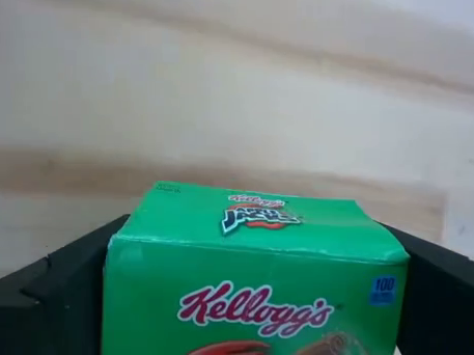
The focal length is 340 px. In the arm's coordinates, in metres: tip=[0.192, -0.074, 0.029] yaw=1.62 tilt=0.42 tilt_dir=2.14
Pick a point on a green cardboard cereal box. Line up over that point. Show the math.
Green cardboard cereal box: at (249, 272)
Going straight down, the gripper lands at: (247, 229)
Gap right in the picture ≈ -0.015 m
Gap up in the picture ≈ 0.002 m
Picture right, in the arm's axes = (cos(yaw), sin(yaw)) = (cos(1.62), sin(1.62)) = (-0.049, 0.999)
Picture up, in the arm's axes = (-sin(yaw), cos(yaw)) = (-0.999, -0.049)
Move = gap right × picture right + gap up × picture up = -0.015 × (-0.049, 0.999) + 0.002 × (-0.999, -0.049) = (-0.001, -0.015) m
New position = tip + move = (0.192, -0.074) + (-0.001, -0.015) = (0.191, -0.089) m
Length of the move = √((-0.001)² + (-0.015)²) = 0.015 m
Lined up before moving (within 0.02 m)? 0.015 < 0.02, so yes
